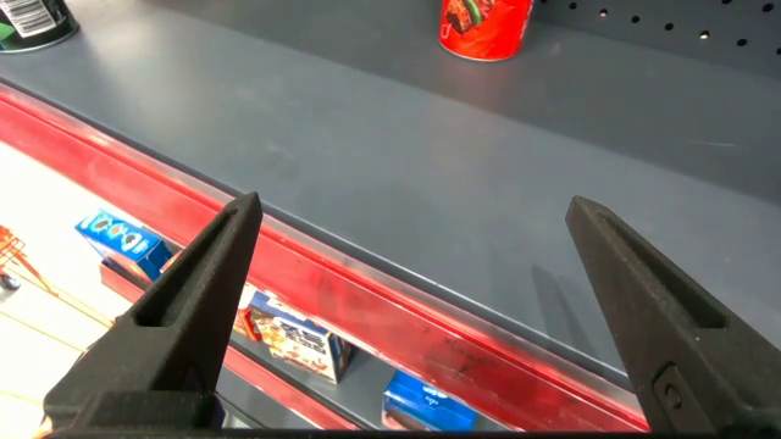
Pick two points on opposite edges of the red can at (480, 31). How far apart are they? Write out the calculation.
Physical size: about 6.1 cm
Endpoints: (439, 31), (525, 31)
Size in the image = 525 - 439 = 86 px
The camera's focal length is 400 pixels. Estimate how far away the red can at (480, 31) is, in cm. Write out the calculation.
Depth = focal length * physical size / size in the image = 400 * 6.1 / 86 = 28.4 cm
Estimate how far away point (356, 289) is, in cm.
17.4
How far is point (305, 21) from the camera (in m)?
0.304
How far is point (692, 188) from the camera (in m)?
0.206
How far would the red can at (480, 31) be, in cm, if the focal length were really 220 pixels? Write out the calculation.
Depth = focal length * physical size / size in the image = 220 * 6.1 / 86 = 15.6 cm
